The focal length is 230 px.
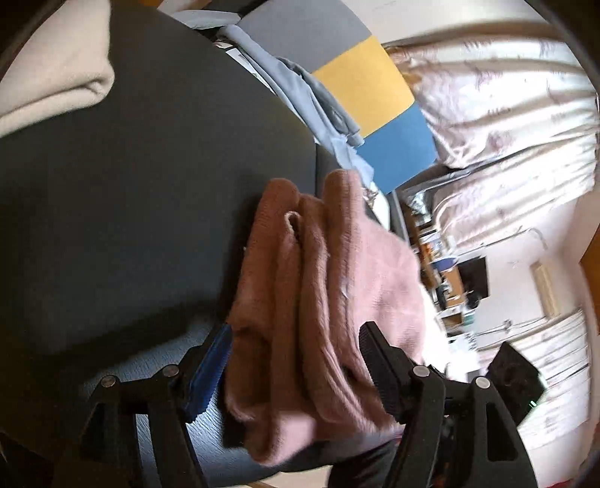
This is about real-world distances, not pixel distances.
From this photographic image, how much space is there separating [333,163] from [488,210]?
1745 millimetres

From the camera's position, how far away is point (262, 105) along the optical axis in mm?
286

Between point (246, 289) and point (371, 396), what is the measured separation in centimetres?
10.7

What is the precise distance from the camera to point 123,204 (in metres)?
0.108

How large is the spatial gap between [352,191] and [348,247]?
0.166 ft

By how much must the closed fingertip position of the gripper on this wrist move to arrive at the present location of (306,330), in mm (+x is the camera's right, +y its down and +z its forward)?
(7, 5, -1)

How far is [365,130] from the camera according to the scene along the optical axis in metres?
0.865

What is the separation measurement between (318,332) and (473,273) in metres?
2.948

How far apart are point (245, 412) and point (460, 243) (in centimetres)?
213.2

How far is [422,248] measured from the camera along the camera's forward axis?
4.456 feet

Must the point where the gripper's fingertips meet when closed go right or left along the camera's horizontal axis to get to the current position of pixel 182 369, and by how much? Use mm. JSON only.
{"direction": "left", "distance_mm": 41}

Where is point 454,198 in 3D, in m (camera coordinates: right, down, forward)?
(1.091, -0.437, 1.265)

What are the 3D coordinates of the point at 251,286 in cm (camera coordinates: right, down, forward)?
(-2.9, 1.6, 15.1)

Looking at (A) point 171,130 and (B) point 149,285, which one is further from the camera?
(A) point 171,130

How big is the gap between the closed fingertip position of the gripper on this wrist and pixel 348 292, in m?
0.038

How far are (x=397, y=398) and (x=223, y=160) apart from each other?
0.702 feet

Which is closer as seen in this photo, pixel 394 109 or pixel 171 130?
pixel 171 130

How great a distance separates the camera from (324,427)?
12.2 centimetres

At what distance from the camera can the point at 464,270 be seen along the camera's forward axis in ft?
7.261

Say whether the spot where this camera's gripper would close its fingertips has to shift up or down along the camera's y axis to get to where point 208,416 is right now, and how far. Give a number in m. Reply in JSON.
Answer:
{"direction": "down", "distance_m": 0.057}

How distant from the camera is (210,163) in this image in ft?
0.581

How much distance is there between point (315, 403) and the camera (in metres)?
0.116

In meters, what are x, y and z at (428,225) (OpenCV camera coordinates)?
(0.960, -0.265, 1.450)

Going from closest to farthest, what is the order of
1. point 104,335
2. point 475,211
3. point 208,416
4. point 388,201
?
point 104,335
point 208,416
point 388,201
point 475,211

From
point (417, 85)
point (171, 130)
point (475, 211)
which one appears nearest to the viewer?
point (171, 130)

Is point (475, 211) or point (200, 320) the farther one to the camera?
point (475, 211)

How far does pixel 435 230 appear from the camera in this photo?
55.43 inches
